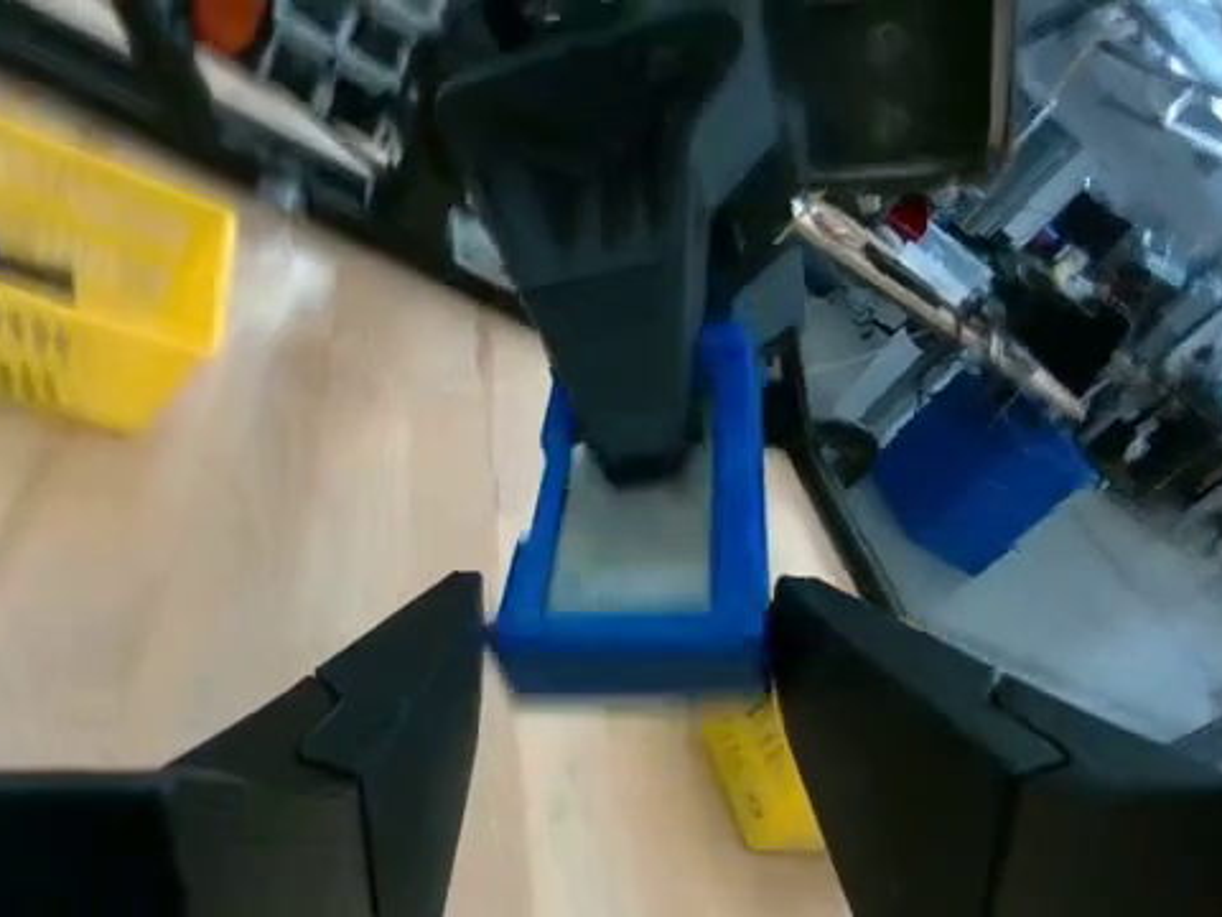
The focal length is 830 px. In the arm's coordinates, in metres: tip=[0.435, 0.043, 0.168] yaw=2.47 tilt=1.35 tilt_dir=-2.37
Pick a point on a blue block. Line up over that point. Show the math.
Blue block: at (683, 650)
Going straight down, the gripper lands at: (624, 603)
Gap right in the image: about 0.001 m
Gap up in the image: about -0.014 m
Image right, in the arm's axes = (cos(yaw), sin(yaw)) = (cos(2.47), sin(2.47)) = (-0.783, 0.622)
Image up, in the arm's axes = (-sin(yaw), cos(yaw)) = (-0.622, -0.783)
Move = gap right * image right + gap up * image up = 0.001 * (-0.783, 0.622) + (-0.014) * (-0.622, -0.783) = (0.008, 0.012) m
Goal = tip + move = (0.435, 0.043) + (0.008, 0.012) = (0.443, 0.055) m
Length of the move = sqrt(0.008^2 + 0.012^2) = 0.014 m
Lined up before moving (within 0.02 m)? 0.014 < 0.02, so yes
